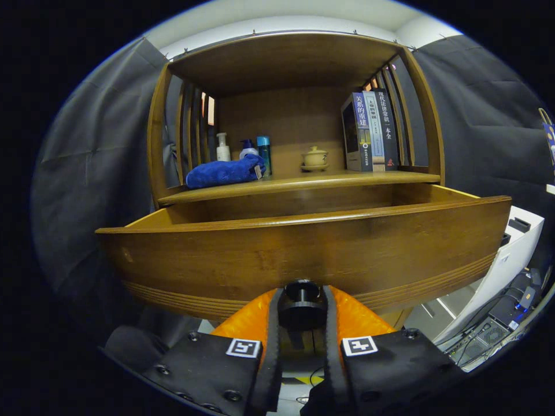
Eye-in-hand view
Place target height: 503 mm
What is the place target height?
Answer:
The place target height is 503 mm.
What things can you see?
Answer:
Books, bottles, blue cloth, lidded cup, open drawer, gripper
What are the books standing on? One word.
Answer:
Shelf
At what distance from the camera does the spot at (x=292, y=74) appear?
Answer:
About 45.5 cm
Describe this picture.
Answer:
A gripper with orange fingers is in front of an open wooden drawer, below a shelf holding a blue cloth, some bottles, a lidded cup and books.
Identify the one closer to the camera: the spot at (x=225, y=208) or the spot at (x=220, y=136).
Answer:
The spot at (x=225, y=208)
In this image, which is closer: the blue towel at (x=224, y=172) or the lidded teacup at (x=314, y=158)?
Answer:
The blue towel
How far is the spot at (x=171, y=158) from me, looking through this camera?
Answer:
About 107.2 cm
